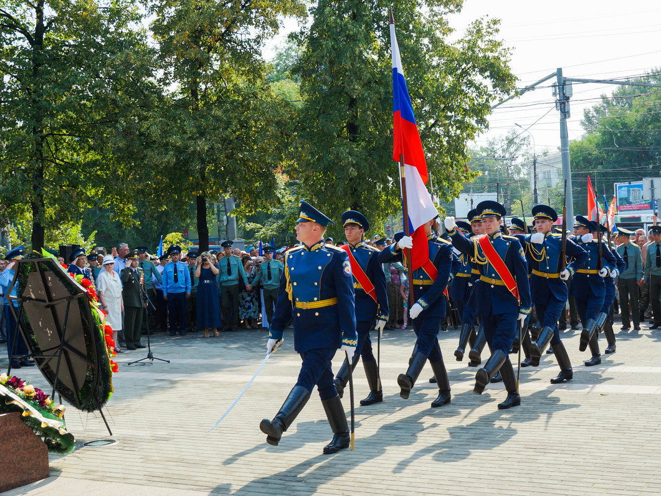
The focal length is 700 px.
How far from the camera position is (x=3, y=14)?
20513 millimetres

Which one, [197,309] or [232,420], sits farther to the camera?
[197,309]

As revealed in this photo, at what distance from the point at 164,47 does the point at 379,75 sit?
644cm

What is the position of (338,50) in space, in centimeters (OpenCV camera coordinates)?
(24, -576, 2028)

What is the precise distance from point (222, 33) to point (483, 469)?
18.3 metres

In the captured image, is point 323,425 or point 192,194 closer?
point 323,425

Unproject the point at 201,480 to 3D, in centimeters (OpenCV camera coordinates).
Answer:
(-98, 178, 535)

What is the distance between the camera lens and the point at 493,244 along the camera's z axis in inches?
299

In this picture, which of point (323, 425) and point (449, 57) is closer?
point (323, 425)

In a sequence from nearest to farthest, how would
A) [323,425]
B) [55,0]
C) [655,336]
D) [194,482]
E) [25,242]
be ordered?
[194,482]
[323,425]
[655,336]
[55,0]
[25,242]

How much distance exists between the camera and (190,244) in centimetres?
5418

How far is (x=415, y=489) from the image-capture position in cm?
493

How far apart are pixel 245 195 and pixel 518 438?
16.6 m

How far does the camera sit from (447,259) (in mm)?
7857

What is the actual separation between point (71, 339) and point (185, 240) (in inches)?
1863

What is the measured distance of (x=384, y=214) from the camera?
2334 cm

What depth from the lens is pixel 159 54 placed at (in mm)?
20940

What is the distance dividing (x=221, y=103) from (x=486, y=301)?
1555 centimetres

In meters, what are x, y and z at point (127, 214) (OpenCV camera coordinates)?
(-6.99, -1.17, 24.17)

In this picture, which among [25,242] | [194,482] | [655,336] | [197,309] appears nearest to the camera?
[194,482]

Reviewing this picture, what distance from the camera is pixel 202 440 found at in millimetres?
6593

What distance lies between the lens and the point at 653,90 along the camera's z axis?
227 feet

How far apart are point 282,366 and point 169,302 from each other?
6.90m
